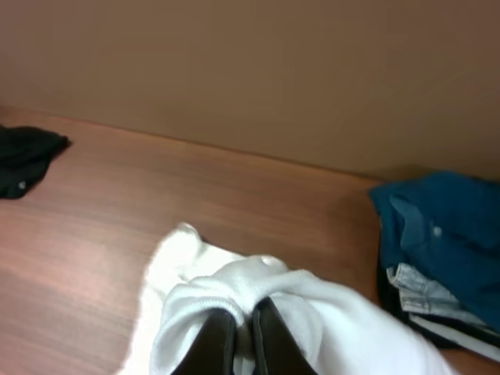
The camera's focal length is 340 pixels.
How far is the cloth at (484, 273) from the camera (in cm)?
46.0
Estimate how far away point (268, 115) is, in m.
0.606
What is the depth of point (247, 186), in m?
0.678
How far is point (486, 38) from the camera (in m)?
0.380
